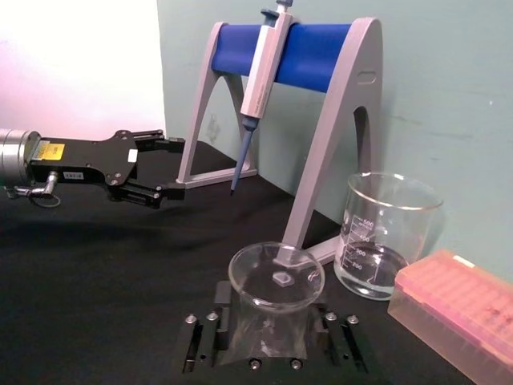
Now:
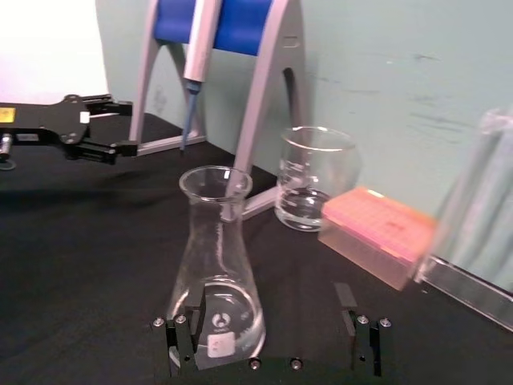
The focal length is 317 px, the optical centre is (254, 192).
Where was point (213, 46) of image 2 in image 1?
[274, 80]
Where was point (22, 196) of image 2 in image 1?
[68, 229]
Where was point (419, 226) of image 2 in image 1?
out of view
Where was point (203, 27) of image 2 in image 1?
[265, 60]
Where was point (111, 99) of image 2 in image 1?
[162, 135]
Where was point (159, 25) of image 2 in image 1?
[219, 56]
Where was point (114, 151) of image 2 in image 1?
[159, 195]
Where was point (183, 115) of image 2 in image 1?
[237, 147]
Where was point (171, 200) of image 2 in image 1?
[217, 245]
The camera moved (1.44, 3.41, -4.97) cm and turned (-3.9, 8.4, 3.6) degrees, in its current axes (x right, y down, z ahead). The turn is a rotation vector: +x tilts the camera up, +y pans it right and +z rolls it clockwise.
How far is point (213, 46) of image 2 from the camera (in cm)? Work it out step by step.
Same point in image 1: (274, 80)
Lens distortion: small
Corrected for the turn = (274, 80) rotated by (3.9, -8.4, -3.6) degrees = (219, 55)
Disparity in y = 55 - 46 = 9 px, too small to triangulate
Estimated depth ~ 41.8 cm
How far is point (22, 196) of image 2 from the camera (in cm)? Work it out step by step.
Same point in image 1: (68, 229)
Lens distortion: small
Corrected for the turn = (68, 229) rotated by (3.9, -8.4, -3.6) degrees = (3, 224)
Disparity in y = 224 - 196 = 28 px
Pixels from centre = 224 - 192 = 32 px
Depth = (focal length * move down - pixels from centre * move ahead) / disparity = (317 * 3.41 - 32 * (-4.97)) / 28 = (1080.97 - (-159.04)) / 28 = 1240.01 / 28 = 44.3 cm
